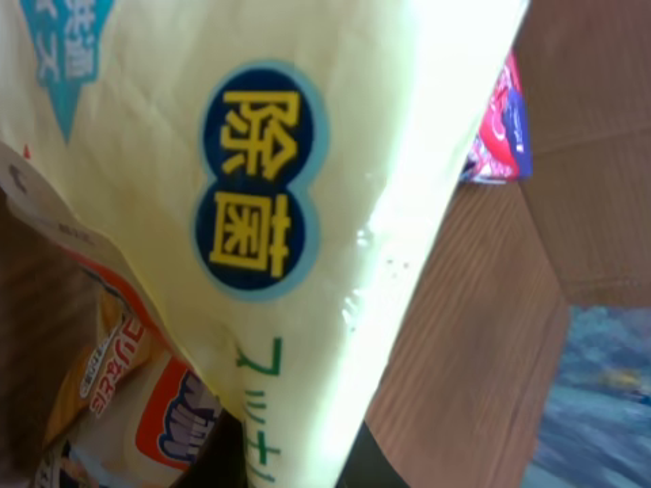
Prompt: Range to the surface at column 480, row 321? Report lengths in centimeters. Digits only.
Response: 42.4

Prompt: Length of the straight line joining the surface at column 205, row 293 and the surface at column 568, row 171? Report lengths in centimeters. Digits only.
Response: 54.5

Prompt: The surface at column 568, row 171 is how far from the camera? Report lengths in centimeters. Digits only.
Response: 51.8

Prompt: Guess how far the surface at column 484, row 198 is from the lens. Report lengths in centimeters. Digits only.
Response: 46.2

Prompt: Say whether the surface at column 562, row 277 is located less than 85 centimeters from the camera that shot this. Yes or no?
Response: yes

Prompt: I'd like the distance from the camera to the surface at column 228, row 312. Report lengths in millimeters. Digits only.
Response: 65

